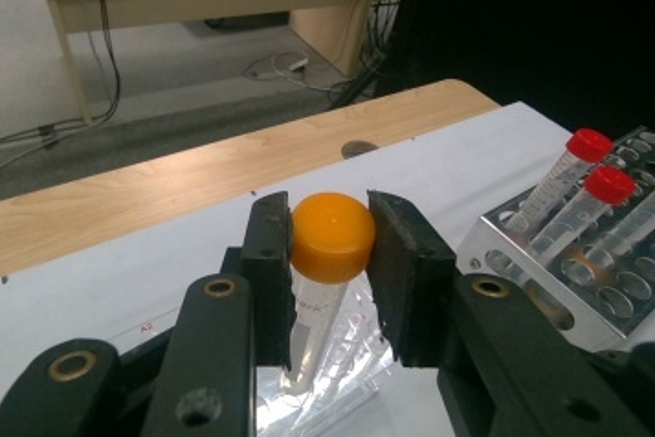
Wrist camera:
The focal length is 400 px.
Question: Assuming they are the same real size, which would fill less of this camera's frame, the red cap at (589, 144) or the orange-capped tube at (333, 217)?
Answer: the red cap

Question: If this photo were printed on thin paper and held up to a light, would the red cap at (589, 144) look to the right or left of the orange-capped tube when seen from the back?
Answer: left

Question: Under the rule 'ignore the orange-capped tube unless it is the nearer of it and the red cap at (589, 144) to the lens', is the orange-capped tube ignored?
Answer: no

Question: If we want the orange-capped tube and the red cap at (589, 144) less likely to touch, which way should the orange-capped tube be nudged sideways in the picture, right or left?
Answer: left

